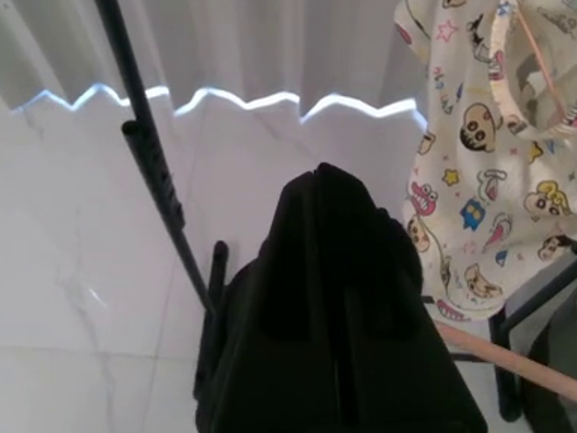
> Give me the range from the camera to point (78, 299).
1.25 metres
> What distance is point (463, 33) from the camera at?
0.56 metres
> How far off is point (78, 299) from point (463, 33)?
1.11 metres
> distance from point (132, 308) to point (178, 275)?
0.14 metres
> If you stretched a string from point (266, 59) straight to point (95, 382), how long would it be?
0.95 metres
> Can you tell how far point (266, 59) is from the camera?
1.35 metres
